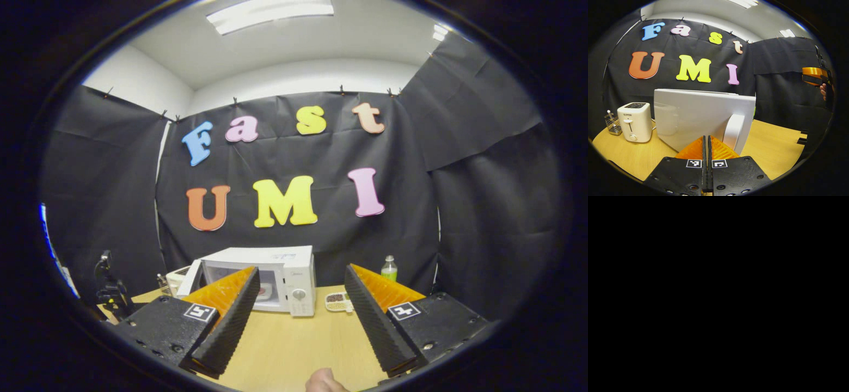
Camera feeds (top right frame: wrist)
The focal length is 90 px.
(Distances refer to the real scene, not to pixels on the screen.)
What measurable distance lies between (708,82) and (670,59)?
0.445 metres

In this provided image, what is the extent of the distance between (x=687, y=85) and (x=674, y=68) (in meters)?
0.214

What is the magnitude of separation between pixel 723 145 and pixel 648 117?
0.372 metres

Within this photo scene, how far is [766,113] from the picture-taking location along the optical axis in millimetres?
1083

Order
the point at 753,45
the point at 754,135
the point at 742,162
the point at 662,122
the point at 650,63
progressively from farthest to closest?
the point at 753,45 → the point at 650,63 → the point at 754,135 → the point at 662,122 → the point at 742,162

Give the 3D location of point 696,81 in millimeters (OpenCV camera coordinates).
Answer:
(-199, -182, 780)

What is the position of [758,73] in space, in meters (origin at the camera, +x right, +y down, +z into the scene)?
(0.611, -0.423, 1.184)

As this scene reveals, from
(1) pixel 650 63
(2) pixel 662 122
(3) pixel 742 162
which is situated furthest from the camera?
(1) pixel 650 63

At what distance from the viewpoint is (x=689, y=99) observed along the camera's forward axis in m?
0.174

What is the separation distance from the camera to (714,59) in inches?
34.88

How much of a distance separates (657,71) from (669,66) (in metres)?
0.121

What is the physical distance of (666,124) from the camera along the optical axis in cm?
21.3

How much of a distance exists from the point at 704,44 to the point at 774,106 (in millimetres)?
1233

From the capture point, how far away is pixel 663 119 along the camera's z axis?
21.7 cm

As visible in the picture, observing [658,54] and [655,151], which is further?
[658,54]

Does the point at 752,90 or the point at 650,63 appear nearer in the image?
the point at 650,63

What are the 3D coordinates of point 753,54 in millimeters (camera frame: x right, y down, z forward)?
(611, -824, 1216)

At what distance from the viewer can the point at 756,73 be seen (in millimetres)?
1208

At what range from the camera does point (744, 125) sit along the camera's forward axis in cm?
14.0

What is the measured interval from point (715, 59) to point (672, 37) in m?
0.562

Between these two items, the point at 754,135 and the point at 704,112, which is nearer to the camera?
the point at 704,112

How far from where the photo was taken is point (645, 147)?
0.575ft

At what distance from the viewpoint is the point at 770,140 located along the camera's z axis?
1.112 ft
